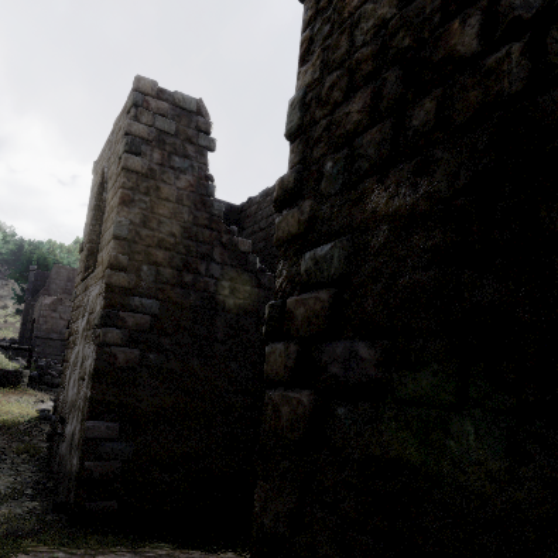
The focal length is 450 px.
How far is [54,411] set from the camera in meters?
14.5

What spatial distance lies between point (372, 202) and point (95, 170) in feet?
48.7

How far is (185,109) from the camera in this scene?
39.6ft

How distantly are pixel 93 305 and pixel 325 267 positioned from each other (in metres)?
9.18

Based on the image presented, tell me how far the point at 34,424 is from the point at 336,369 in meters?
17.6

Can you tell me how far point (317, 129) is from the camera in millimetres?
4374

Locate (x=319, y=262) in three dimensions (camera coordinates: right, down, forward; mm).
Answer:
(340, -126, 3762)

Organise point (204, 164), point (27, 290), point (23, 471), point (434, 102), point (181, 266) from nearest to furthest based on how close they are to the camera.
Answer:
point (434, 102), point (181, 266), point (204, 164), point (23, 471), point (27, 290)

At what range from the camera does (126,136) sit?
439 inches

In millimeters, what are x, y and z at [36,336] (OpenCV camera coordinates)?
(-20518, 5017, 38114)

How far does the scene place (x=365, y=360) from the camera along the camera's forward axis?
10.2 feet

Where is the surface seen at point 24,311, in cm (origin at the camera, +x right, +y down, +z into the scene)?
(-2495, 335, 4454)

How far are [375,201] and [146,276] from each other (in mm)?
8479

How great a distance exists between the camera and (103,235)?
11.9 meters

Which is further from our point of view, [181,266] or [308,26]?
[181,266]

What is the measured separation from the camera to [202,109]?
485 inches

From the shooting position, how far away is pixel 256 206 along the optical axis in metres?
17.6

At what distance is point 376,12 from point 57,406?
1462cm

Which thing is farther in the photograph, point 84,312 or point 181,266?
point 84,312

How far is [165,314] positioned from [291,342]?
25.1ft

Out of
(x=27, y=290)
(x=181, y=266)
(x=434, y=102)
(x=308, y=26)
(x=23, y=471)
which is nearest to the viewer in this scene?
(x=434, y=102)

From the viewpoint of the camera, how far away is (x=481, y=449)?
221 cm

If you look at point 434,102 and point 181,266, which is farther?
point 181,266
